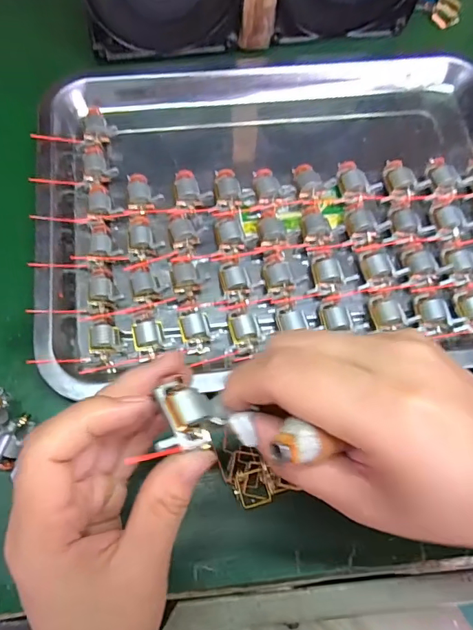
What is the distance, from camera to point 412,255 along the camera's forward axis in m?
0.33

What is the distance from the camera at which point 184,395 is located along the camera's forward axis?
0.583 ft

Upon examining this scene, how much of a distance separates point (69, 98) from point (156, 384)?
0.27m

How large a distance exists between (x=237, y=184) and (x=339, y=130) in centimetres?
16.8

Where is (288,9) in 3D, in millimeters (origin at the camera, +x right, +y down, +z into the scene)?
(39, -241, 394)

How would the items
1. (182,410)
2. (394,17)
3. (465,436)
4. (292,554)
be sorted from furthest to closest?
(394,17) → (292,554) → (182,410) → (465,436)

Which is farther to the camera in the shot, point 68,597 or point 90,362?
point 90,362

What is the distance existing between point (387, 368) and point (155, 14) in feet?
1.15

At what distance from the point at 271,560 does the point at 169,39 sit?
39.3 cm

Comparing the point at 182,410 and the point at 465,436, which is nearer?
the point at 465,436

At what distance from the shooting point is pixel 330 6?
1.314 feet

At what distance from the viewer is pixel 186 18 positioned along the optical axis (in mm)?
381

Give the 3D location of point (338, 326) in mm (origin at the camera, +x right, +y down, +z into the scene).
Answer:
(63, 9, 299)

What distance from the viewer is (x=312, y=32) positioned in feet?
1.37

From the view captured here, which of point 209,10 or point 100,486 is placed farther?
point 209,10

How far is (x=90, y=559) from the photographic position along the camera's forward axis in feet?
0.51

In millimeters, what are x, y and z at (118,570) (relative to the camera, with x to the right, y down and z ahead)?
(-43, 93, 155)

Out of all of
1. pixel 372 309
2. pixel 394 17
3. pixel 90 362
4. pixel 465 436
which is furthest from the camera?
pixel 394 17

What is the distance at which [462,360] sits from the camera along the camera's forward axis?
29.6 centimetres

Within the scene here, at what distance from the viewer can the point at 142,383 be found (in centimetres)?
17.6

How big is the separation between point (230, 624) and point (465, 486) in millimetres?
204

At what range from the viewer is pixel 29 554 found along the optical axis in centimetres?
14.4

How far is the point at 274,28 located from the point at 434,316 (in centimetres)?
26.9
